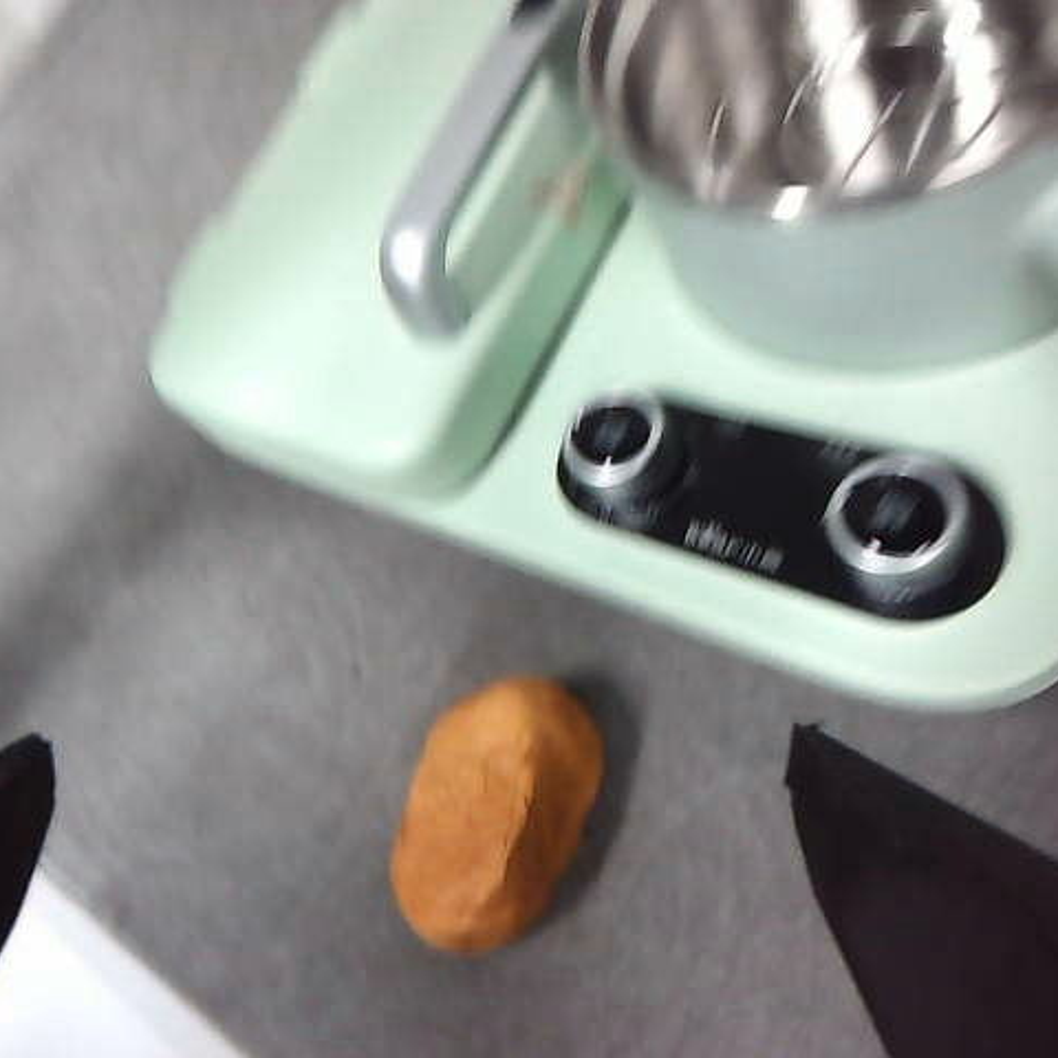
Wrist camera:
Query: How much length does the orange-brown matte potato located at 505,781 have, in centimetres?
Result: 8.9 cm.
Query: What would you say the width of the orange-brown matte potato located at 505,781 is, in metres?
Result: 0.059 m.
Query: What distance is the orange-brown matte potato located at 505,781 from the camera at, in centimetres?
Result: 31.4 cm.
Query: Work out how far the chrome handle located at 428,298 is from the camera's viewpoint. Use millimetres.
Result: 327 mm.
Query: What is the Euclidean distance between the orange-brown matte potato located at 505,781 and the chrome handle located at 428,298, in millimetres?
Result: 158 mm.
